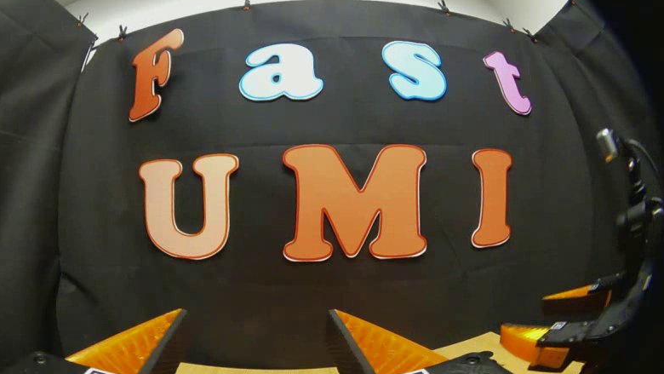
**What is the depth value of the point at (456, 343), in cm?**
Around 66.3 cm

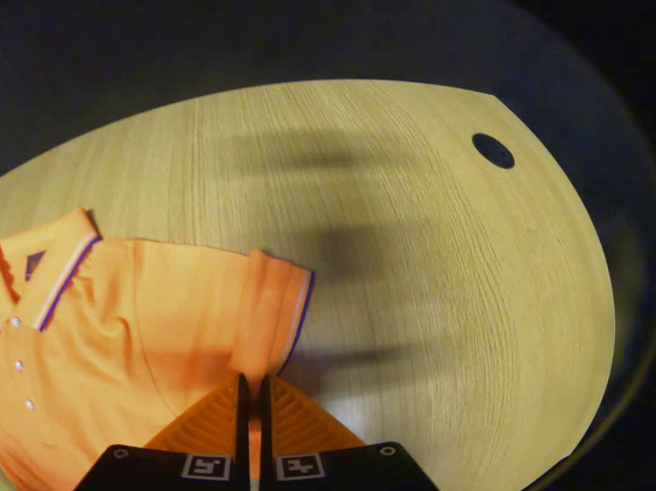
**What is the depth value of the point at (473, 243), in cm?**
Around 18.5 cm

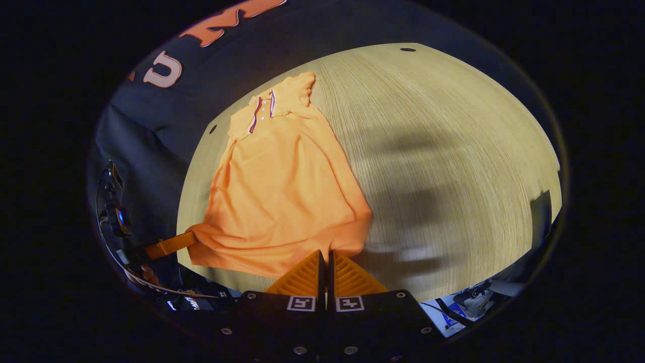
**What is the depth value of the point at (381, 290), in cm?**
Around 7.7 cm

